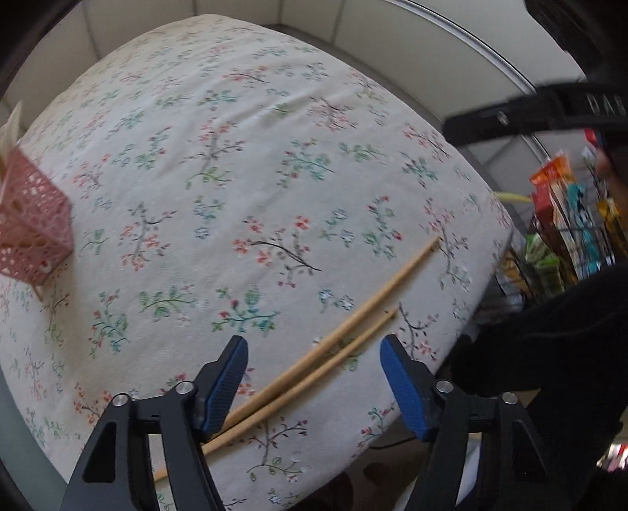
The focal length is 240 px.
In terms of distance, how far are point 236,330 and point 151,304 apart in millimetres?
64

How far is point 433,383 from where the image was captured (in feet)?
0.249

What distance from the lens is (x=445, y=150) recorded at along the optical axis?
217 millimetres

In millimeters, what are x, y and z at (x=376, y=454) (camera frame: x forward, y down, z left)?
(422, 398, -137)

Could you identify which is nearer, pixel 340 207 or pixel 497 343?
pixel 340 207

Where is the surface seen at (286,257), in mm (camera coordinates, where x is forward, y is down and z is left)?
(162, -13, 20)

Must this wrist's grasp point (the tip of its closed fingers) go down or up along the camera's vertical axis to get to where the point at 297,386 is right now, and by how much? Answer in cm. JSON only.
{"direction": "down", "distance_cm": 3.5}

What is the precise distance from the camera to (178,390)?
6.7 cm

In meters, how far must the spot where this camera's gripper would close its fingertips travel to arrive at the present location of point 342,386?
0.046

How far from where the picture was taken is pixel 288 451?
0.131 m

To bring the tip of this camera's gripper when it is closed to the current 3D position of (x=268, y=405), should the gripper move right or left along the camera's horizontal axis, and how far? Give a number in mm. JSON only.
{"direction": "left", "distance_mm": 30}

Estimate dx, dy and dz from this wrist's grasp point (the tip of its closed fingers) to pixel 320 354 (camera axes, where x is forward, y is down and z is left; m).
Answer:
(0.020, 0.016, -0.003)

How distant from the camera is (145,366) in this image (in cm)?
12.7

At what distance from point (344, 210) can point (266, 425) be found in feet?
0.534

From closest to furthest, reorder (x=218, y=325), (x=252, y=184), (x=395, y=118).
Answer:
(x=218, y=325), (x=252, y=184), (x=395, y=118)

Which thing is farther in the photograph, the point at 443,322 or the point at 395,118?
the point at 395,118

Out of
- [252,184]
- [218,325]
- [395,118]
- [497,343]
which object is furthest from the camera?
[497,343]

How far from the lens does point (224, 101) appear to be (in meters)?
0.186

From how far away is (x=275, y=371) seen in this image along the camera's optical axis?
0.144 m

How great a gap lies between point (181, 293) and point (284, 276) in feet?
0.234

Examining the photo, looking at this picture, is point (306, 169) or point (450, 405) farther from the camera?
point (306, 169)

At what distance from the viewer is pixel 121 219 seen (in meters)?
0.145

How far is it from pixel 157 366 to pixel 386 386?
6.24 inches

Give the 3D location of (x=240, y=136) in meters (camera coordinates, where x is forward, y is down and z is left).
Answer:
(0.178, -0.122, 0.065)

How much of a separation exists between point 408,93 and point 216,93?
72.1 cm

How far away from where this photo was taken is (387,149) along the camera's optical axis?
0.201m

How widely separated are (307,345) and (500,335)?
326mm
